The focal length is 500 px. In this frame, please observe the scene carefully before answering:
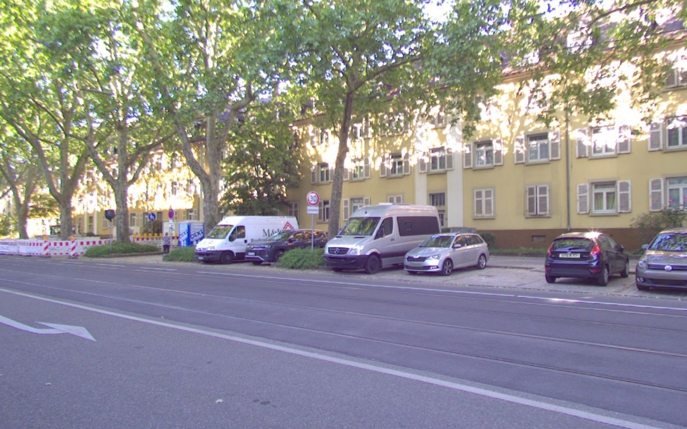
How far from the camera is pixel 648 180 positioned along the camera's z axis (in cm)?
2351

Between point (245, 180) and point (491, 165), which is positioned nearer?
point (491, 165)

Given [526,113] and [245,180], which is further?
[245,180]

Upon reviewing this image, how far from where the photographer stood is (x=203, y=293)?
1225cm

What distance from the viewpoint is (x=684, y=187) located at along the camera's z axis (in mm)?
22553

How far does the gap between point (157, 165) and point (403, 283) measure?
46.6 m

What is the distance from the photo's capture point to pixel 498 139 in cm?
2892

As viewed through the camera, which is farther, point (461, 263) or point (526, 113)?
point (526, 113)

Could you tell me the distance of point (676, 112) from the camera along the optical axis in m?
22.7

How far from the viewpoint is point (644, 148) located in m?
23.6

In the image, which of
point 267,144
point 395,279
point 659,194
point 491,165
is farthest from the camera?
point 267,144

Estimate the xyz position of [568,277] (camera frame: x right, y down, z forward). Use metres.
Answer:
(6.64, 1.81, 14.18)

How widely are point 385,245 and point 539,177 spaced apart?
516 inches

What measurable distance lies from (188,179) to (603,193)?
3920 cm

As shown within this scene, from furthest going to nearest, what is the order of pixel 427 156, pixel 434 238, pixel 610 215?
pixel 427 156 → pixel 610 215 → pixel 434 238

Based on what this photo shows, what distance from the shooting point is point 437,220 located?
21499 millimetres

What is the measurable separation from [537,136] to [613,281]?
1484 centimetres

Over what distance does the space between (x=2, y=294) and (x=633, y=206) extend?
25565mm

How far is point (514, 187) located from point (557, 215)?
2.95m

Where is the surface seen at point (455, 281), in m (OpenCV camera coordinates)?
(3.59, 2.09, 15.57)

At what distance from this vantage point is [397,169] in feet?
112

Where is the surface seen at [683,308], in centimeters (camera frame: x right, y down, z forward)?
(622, 167, 864)

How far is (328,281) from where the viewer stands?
49.7 feet
